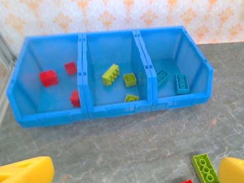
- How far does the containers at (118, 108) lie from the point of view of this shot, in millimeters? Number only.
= 394
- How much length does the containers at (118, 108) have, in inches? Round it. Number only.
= 18
